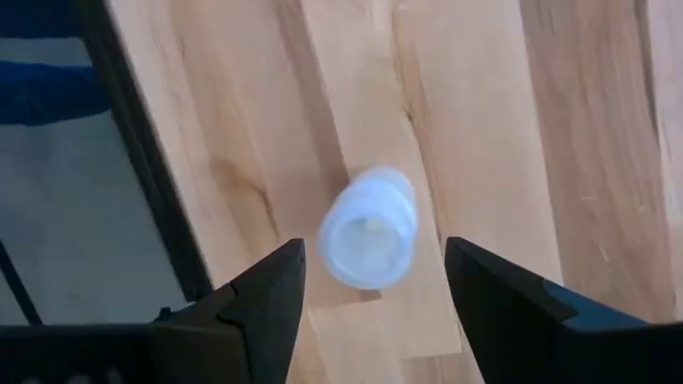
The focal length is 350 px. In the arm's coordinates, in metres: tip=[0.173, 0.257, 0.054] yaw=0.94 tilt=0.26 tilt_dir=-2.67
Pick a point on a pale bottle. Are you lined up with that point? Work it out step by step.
Pale bottle: at (367, 226)
Spot straight below the gripper: (391, 228)
Gap right in the image ≈ -0.010 m
Gap up in the image ≈ 0.000 m
Image right, in the arm's axes = (cos(yaw), sin(yaw)) = (cos(0.94), sin(0.94)) = (0.590, 0.808)
Image up, in the arm's axes = (-sin(yaw), cos(yaw)) = (-0.808, 0.590)
Move = gap right × image right + gap up × image up = -0.010 × (0.590, 0.808) + 0.000 × (-0.808, 0.590) = (-0.006, -0.008) m
Goal = tip + move = (0.173, 0.257) + (-0.006, -0.008) = (0.167, 0.249) m
Distance to move = √((-0.006)² + (-0.008)²) = 0.010 m
Lined up (within 0.02 m)? 0.010 < 0.02, so yes
